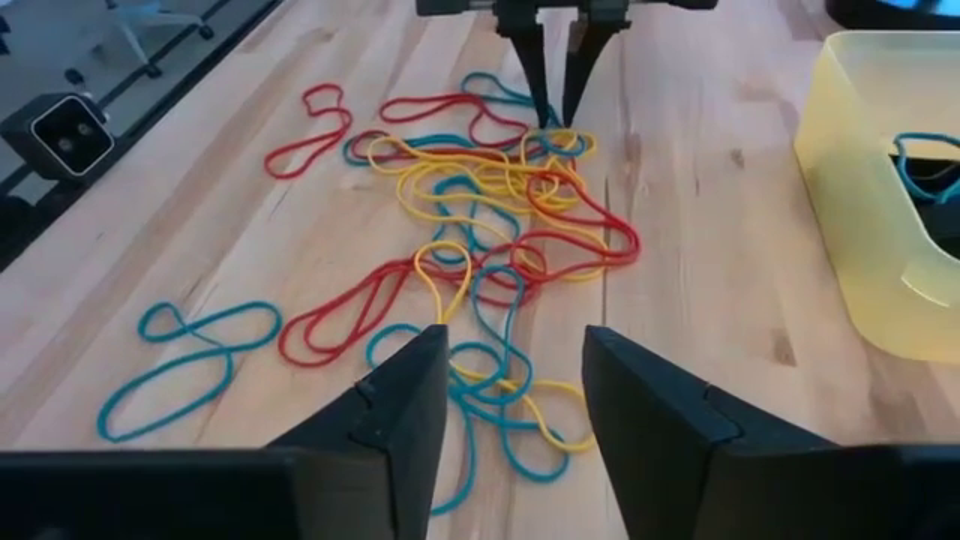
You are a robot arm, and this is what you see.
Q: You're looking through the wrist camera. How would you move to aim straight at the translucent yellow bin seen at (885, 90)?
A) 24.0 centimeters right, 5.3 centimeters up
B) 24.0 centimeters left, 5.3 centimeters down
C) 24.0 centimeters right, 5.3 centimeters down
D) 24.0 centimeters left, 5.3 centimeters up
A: A)
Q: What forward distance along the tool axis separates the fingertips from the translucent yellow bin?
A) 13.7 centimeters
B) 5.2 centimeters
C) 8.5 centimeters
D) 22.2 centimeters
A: D)
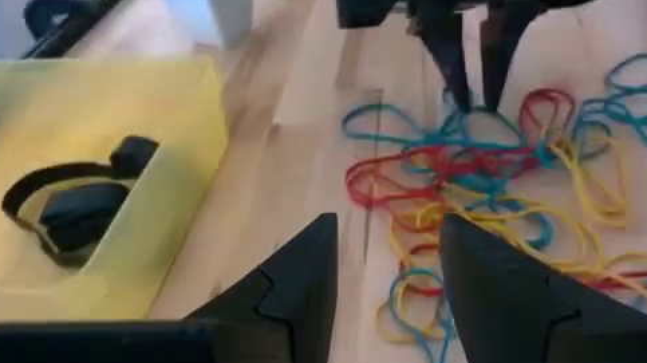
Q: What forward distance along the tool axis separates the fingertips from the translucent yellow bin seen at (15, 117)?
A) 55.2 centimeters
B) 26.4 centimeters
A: B)
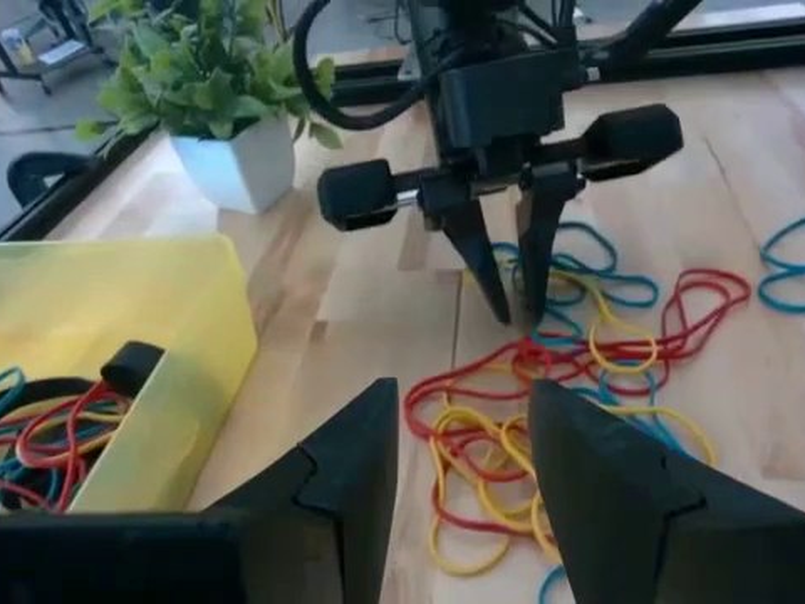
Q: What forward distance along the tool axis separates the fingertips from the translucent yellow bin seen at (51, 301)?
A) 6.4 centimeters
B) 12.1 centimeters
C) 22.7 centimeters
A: C)
